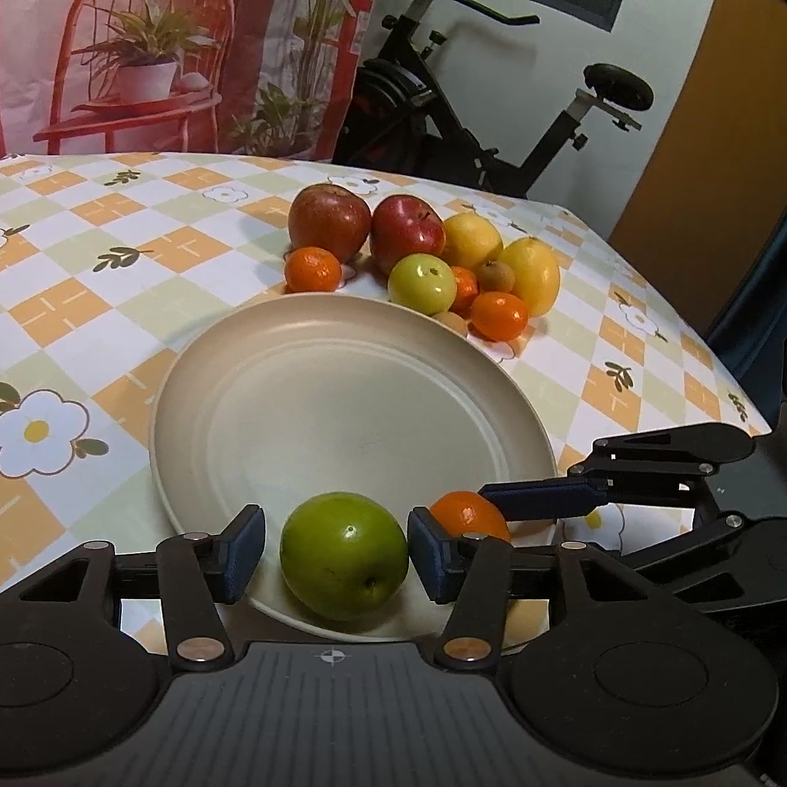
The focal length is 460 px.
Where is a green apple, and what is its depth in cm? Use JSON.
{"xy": [344, 559], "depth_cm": 13.2}
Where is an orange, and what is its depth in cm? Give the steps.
Position in the image: (313, 269)
Edges: (284, 269), (341, 269)
Span in pixels = 341 - 284 = 57 px
Real span ≈ 3.7 cm
Depth = focal length · real span / span in pixels = 460 · 3.7 / 57 = 29.9 cm
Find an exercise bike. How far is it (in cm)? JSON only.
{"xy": [384, 132], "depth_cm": 121.3}
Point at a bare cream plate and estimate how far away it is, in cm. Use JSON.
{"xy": [300, 397], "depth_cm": 23.0}
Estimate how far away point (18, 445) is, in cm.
18.2
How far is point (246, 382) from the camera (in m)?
0.223
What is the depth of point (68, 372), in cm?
21.7
